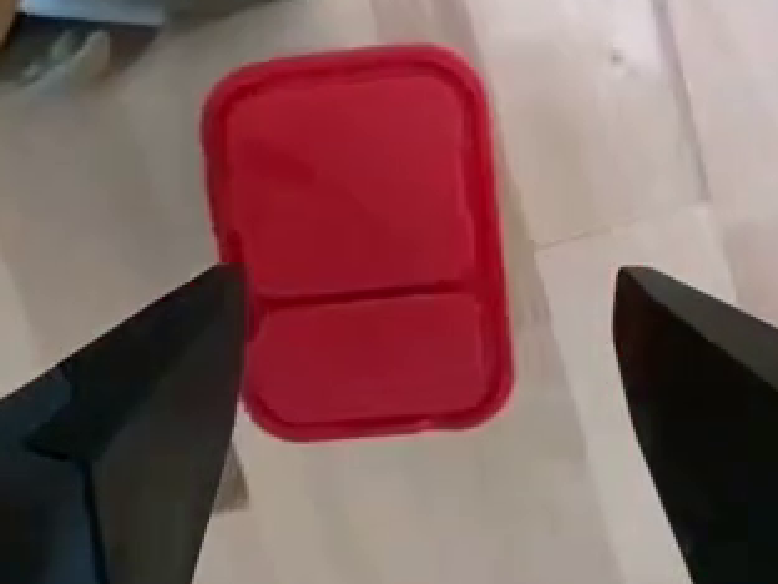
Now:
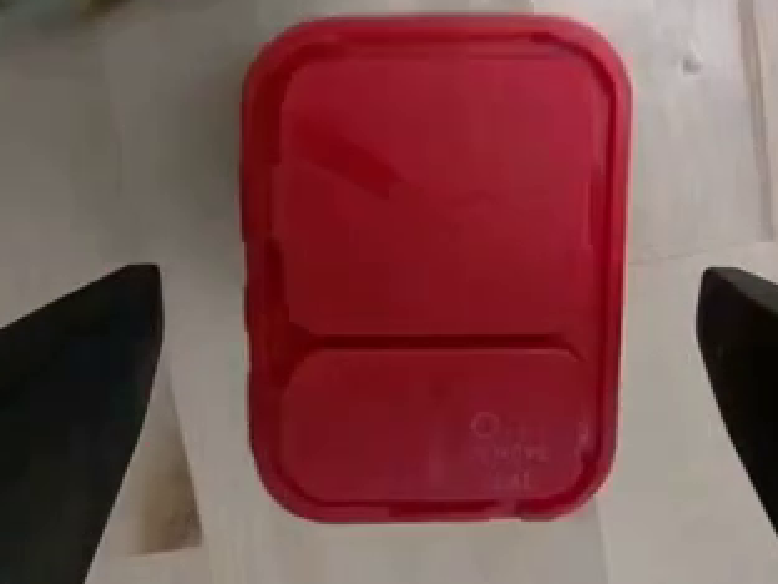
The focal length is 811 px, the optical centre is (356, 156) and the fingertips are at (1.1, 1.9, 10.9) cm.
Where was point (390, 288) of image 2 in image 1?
[323, 258]
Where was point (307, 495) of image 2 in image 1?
[281, 420]
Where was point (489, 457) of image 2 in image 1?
[413, 382]
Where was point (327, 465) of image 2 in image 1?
[293, 396]
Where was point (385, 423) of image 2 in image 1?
[331, 360]
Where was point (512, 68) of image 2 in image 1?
[394, 85]
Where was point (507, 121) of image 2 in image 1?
[393, 124]
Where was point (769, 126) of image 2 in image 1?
[692, 104]
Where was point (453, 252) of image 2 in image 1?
[365, 227]
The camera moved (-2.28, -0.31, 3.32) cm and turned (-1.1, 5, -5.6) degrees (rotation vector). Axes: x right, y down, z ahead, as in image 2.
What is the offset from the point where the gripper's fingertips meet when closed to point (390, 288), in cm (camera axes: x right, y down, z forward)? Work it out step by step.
Same point in image 1: (323, 258)
Lens distortion: small
Corrected for the turn = (323, 258) rotated by (1.1, -5, 5.6) degrees = (243, 236)
Parallax in x = 243 - 390 = -147 px
Pixels from centre = 243 - 356 = -113 px
Depth = (focal length × move right - pixels from centre × move ahead) / parallax = (811 × (-2.28) - (-113) × 3.32) / (-147) = (-1849.08 - (-375.16)) / (-147) = -1473.92 / (-147) = 10.0 cm
Right of the camera = (x - centre x) × depth / focal length = (390 - 356) × 10.0 / 811 = 0.4 cm
Down from the camera = (y - centre y) × depth / focal length = (288 - 156) × 10.0 / 811 = 1.6 cm
From the fingertips = (right, down, depth) - fingertips = (0.4, 1.6, 10.0) - (1.1, 1.9, 10.9) = (-0.7, -0.3, -0.9) cm
Is that point where the fingertips would close? yes
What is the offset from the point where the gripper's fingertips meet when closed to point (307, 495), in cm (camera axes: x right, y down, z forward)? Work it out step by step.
Same point in image 1: (281, 420)
Lens distortion: small
Corrected for the turn = (281, 420) rotated by (1.1, -5, 5.6) degrees = (185, 394)
Parallax in x = 185 - 307 = -122 px
Pixels from centre = 185 - 356 = -171 px
Depth = (focal length × move right - pixels from centre × move ahead) / parallax = (811 × (-2.28) - (-171) × 3.32) / (-122) = (-1849.08 - (-567.72)) / (-122) = -1281.36 / (-122) = 10.5 cm
Right of the camera = (x - centre x) × depth / focal length = (307 - 356) × 10.5 / 811 = -0.6 cm
Down from the camera = (y - centre y) × depth / focal length = (495 - 156) × 10.5 / 811 = 4.4 cm
From the fingertips = (right, down, depth) - fingertips = (-0.6, 4.4, 10.5) - (1.1, 1.9, 10.9) = (-1.7, 2.5, -0.4) cm
Is that point where the fingertips would close? no
